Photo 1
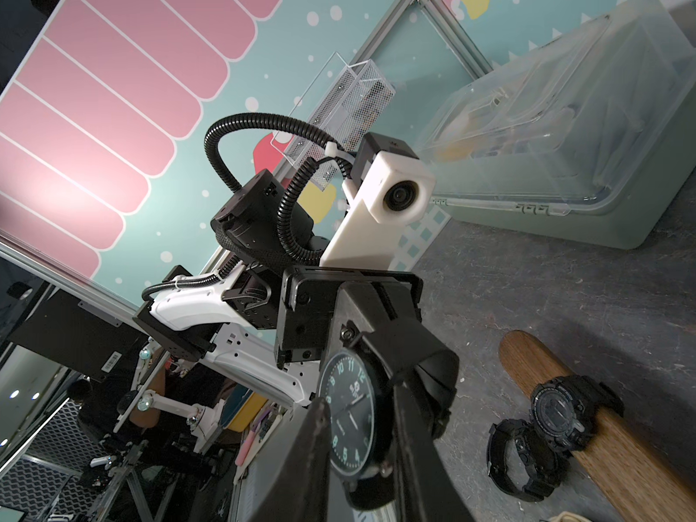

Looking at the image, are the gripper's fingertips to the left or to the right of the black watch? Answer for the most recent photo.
Left.
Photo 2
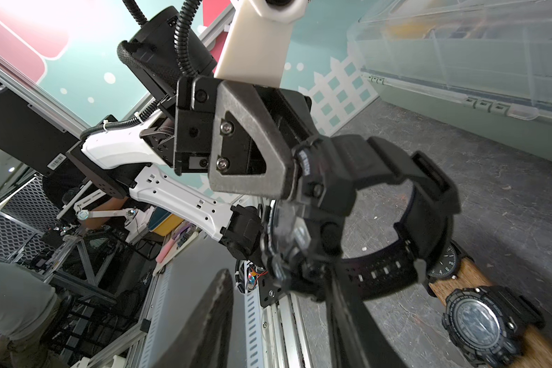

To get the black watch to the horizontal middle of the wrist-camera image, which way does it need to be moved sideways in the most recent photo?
Left.
